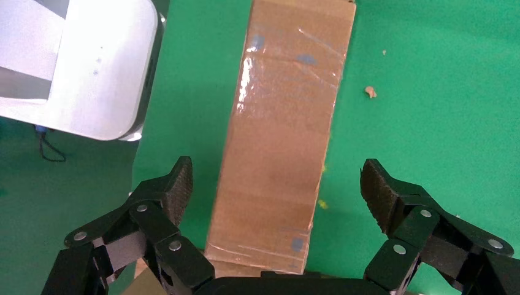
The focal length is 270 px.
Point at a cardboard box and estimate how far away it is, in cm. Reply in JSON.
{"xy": [266, 215], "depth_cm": 14.1}
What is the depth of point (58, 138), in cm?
119.6
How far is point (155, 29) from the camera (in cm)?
76.1
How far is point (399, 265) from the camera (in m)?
0.077
